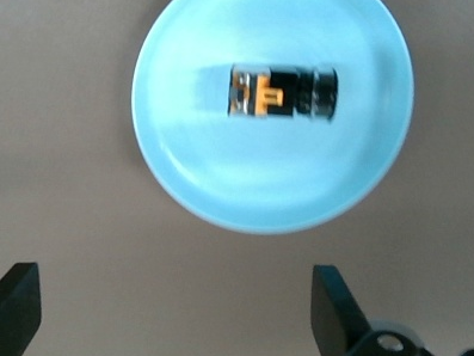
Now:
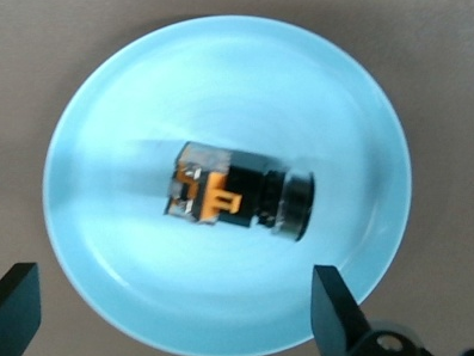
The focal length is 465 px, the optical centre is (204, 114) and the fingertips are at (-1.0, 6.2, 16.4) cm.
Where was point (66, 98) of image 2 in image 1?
[137, 42]
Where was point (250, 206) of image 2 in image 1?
[290, 98]
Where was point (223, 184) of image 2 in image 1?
[268, 83]
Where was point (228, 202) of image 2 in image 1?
[273, 97]
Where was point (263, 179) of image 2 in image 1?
[297, 78]
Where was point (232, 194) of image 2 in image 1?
[275, 90]
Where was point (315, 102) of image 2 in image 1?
[329, 18]
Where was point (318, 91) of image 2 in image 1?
[330, 9]
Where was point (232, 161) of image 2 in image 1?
[271, 69]
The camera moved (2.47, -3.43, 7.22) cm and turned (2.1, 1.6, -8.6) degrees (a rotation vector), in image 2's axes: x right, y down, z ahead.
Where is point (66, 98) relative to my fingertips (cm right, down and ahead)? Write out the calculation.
Same point in image 1: (137, 42)
Lens distortion: small
Corrected for the turn = (137, 42) rotated by (-2.1, -1.6, 8.6) degrees = (134, 49)
Disparity in x = 134 - 66 = 68 px
Pixels from centre = 134 - 204 = -70 px
Depth = (focal length * move right - pixels from centre * move ahead) / disparity = (465 * 2.47 - (-70) * 7.22) / 68 = (1148.55 - (-505.4)) / 68 = 1653.95 / 68 = 24.3 cm
Right of the camera = (x - centre x) * depth / focal length = (66 - 204) * 24.3 / 465 = -7.2 cm
Down from the camera = (y - centre y) * depth / focal length = (98 - 114) * 24.3 / 465 = -0.8 cm
From the fingertips = (right, down, depth) - fingertips = (-7.2, -0.8, 24.3) - (-1.0, 6.2, 16.4) = (-6.2, -7.0, 7.9) cm
If I closed now, would that point be between the fingertips? no
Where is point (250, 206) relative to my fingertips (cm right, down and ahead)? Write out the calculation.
Same point in image 1: (290, 98)
Lens distortion: small
Corrected for the turn = (290, 98) rotated by (-2.1, -1.6, 8.6) degrees = (277, 127)
Disparity in y = 127 - 206 = -79 px
Pixels from centre = 127 - 114 = 13 px
Depth = (focal length * move down - pixels from centre * move ahead) / disparity = (465 * (-3.43) - 13 * 7.22) / (-79) = (-1594.95 - 93.86) / (-79) = -1688.81 / (-79) = 21.4 cm
Right of the camera = (x - centre x) * depth / focal length = (250 - 204) * 21.4 / 465 = 2.1 cm
Down from the camera = (y - centre y) * depth / focal length = (206 - 114) * 21.4 / 465 = 4.2 cm
From the fingertips = (right, down, depth) - fingertips = (2.1, 4.2, 21.4) - (-1.0, 6.2, 16.4) = (3.1, -2.0, 5.0) cm
If I closed now, would that point be between the fingertips? no
